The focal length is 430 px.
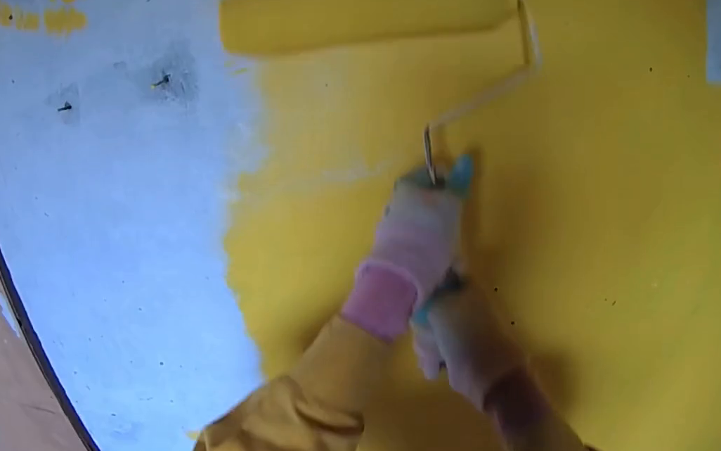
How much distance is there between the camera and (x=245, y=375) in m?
0.49

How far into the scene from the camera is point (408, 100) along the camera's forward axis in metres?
0.38

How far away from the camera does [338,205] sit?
1.356 feet

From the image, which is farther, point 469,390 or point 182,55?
point 182,55

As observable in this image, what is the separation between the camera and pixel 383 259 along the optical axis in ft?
0.97

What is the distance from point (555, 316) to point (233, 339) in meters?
0.37

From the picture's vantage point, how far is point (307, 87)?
1.209 ft

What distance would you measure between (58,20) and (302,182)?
306 millimetres

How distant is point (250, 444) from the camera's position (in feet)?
0.82

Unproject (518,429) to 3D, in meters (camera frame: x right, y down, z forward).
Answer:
(0.117, 0.155, 0.283)

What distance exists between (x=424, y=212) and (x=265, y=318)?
0.24 meters

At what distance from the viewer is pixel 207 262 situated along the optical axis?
42.9 centimetres

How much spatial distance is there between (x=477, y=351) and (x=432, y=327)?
3.9 centimetres

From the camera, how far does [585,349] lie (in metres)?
0.49

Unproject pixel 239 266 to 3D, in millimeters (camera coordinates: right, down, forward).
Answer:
(-123, 43, 431)

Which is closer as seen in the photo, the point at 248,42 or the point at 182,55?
the point at 248,42

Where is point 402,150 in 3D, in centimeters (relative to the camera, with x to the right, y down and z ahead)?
(3.9, -6.9, 39.6)

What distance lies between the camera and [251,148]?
1.273ft

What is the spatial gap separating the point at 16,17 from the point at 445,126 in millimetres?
469

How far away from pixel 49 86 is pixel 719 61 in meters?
0.77
